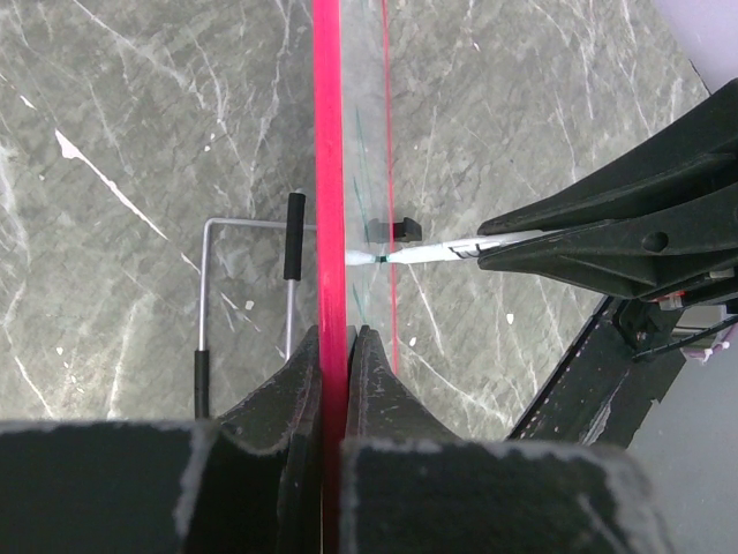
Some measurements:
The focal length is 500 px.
For the point at (654, 454) versus the point at (102, 244), closer to the camera is the point at (102, 244).
For the point at (422, 49) versus the point at (404, 254), closer to the camera is the point at (404, 254).
For the point at (669, 197) versus the point at (516, 327), closer to the camera is the point at (669, 197).
Straight-line distance, the point at (654, 454) to the point at (669, 197): 43.5 centimeters.
The camera is separated from the point at (461, 266) by 45.5 centimeters.
